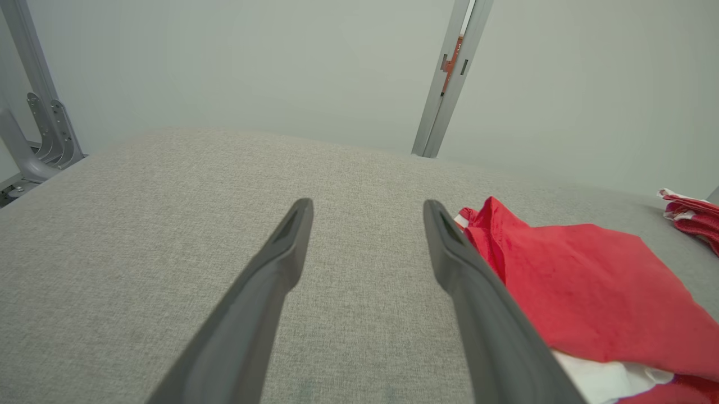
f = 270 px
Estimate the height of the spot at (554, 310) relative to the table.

Approximately 1 inch

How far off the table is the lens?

Approximately 7 inches

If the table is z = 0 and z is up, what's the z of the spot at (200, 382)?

Approximately 5 inches

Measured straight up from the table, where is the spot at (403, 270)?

Approximately 0 inches

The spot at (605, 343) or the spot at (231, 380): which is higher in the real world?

The spot at (231, 380)

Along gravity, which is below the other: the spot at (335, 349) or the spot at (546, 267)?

The spot at (335, 349)

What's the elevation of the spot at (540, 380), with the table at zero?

Approximately 5 inches

